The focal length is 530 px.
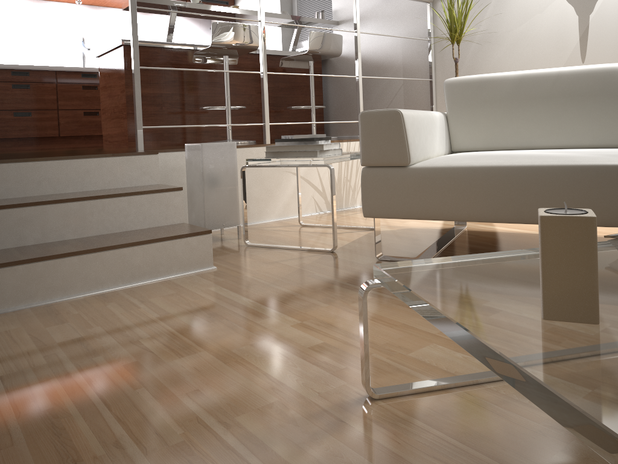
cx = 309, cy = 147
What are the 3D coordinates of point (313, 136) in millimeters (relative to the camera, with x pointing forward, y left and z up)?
(2366, -20, 50)

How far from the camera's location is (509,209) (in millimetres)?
1687

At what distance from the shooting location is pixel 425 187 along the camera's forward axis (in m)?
1.81

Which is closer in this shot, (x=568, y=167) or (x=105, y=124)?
(x=568, y=167)

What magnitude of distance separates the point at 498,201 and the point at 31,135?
462 centimetres

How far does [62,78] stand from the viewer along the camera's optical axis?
5157 mm

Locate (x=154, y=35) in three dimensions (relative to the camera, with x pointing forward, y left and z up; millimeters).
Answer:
(6370, 1859, 1341)

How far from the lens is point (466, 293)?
810mm

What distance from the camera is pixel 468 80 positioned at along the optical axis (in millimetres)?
2396

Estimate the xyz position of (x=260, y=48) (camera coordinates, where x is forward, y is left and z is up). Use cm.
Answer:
(308, 28, 58)

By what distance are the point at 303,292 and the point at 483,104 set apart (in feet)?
3.95

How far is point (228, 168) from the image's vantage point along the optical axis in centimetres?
256

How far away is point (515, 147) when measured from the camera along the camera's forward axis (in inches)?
88.3

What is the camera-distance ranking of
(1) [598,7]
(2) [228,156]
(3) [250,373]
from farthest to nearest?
(1) [598,7]
(2) [228,156]
(3) [250,373]

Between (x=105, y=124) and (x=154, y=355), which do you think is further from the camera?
(x=105, y=124)

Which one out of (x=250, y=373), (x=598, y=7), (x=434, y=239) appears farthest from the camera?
(x=598, y=7)

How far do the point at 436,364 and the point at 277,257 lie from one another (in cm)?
113

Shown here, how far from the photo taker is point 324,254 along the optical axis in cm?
219

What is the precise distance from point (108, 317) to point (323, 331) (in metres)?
0.64

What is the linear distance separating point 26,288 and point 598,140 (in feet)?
6.98

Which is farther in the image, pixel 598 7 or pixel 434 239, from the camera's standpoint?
pixel 598 7

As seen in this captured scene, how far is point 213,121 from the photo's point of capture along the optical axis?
4.28 m

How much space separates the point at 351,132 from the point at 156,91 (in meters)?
1.76
